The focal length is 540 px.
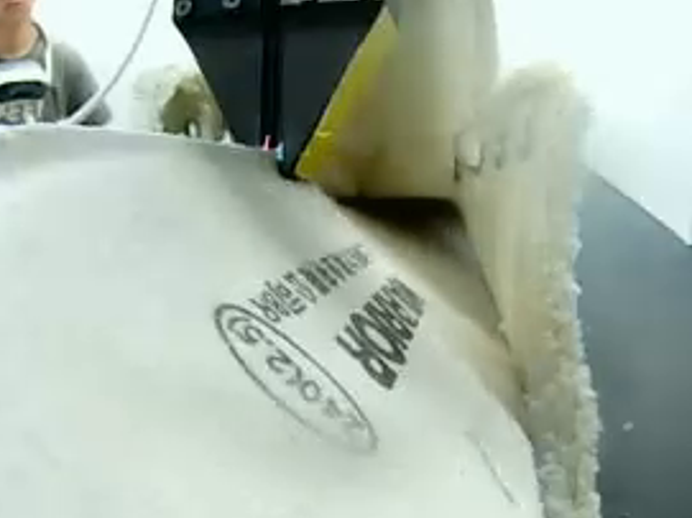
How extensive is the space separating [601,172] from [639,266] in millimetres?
203

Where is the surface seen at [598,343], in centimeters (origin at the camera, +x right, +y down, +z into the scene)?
(9.9, 3.0, 19.3)

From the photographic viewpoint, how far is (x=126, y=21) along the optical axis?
1.18 m

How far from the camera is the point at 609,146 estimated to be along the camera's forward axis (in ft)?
1.36

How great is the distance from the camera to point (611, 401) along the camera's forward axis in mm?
160

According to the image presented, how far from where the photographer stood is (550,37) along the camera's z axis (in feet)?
1.79

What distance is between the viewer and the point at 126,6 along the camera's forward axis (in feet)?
3.83

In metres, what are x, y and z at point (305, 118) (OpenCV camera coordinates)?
(-0.008, -0.028, 0.105)

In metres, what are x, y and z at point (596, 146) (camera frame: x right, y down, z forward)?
(0.221, -0.108, 0.443)

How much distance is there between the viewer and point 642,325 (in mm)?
204

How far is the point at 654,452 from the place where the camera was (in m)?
0.14

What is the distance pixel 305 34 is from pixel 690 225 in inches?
11.43

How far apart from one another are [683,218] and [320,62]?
29.5 centimetres

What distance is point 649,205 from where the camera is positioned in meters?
0.34

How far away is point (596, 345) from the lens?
191mm
